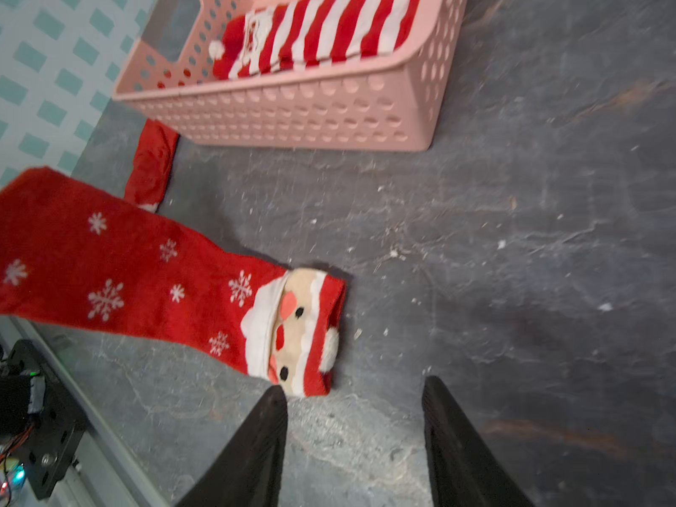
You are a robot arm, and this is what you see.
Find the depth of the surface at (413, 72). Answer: 135 millimeters
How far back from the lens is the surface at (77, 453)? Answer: 285 millimeters
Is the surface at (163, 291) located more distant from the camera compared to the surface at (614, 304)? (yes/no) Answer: yes
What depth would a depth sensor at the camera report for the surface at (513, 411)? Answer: 141 millimeters
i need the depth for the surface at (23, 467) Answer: 299 millimeters
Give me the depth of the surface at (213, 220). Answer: 287 millimeters
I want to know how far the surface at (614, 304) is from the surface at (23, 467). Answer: 506 millimeters
